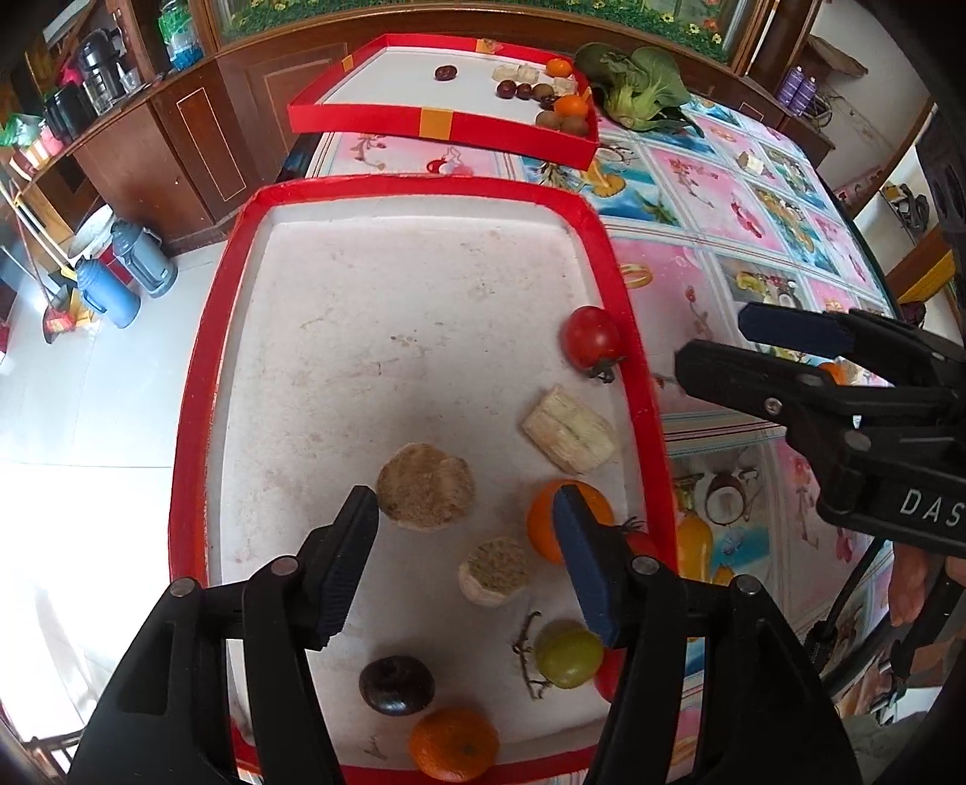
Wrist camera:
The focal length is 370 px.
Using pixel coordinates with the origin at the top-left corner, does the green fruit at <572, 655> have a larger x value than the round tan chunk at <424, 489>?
yes
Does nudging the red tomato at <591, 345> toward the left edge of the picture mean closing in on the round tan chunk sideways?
yes
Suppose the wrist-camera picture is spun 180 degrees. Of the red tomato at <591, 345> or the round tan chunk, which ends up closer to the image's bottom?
the red tomato
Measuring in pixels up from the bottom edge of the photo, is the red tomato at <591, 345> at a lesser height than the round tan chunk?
no
